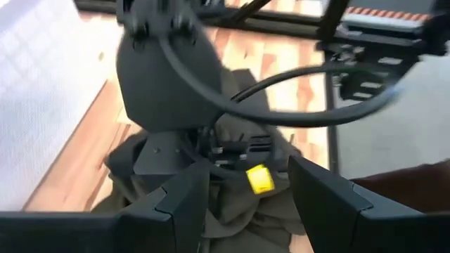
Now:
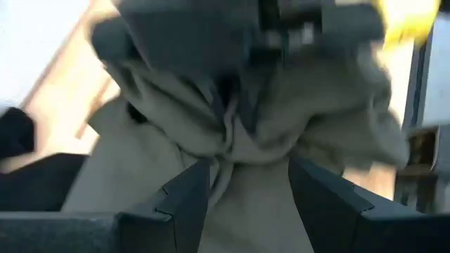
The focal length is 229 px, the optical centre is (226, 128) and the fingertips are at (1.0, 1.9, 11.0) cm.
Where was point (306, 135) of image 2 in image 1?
[260, 213]
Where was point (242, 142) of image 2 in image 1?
[212, 224]
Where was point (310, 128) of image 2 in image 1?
[260, 206]
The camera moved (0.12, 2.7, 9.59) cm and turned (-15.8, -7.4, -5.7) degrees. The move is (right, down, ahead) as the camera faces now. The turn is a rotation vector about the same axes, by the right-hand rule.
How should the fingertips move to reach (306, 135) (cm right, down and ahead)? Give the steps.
Match in image 1: (260, 213)
Lens distortion: small
Corrected for the turn = (260, 213) rotated by (15.8, 7.4, 5.7) degrees = (283, 152)
Disparity in x = 283 - 306 = -23 px
Pixels from centre = 283 - 226 = 57 px
Depth = (focal length * move right - pixels from centre * move ahead) / disparity = (229 * 0.12 - 57 * 9.59) / (-23) = (27.48 - 546.63) / (-23) = -519.15 / (-23) = 22.6 cm
Right of the camera = (x - centre x) * depth / focal length = (306 - 226) * 22.6 / 229 = 7.9 cm
Down from the camera = (y - centre y) * depth / focal length = (135 - 128) * 22.6 / 229 = 0.7 cm
From the fingertips = (right, down, depth) - fingertips = (7.9, 0.7, 22.6) - (1.0, 1.9, 11.0) = (6.9, -1.2, 11.6) cm
Between the fingers? no
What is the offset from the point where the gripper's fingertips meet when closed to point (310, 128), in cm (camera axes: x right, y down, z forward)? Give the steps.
Match in image 1: (260, 206)
Lens distortion: small
Corrected for the turn = (260, 206) rotated by (15.8, 7.4, 5.7) degrees = (284, 145)
Disparity in x = 284 - 310 = -26 px
Pixels from centre = 284 - 226 = 58 px
Depth = (focal length * move right - pixels from centre * move ahead) / disparity = (229 * 0.12 - 58 * 9.59) / (-26) = (27.48 - 556.22) / (-26) = -528.74 / (-26) = 20.3 cm
Right of the camera = (x - centre x) * depth / focal length = (310 - 226) * 20.3 / 229 = 7.4 cm
Down from the camera = (y - centre y) * depth / focal length = (128 - 128) * 20.3 / 229 = 0.0 cm
From the fingertips = (right, down, depth) - fingertips = (7.4, 0.0, 20.3) - (1.0, 1.9, 11.0) = (6.4, -1.9, 9.3) cm
Between the fingers? no
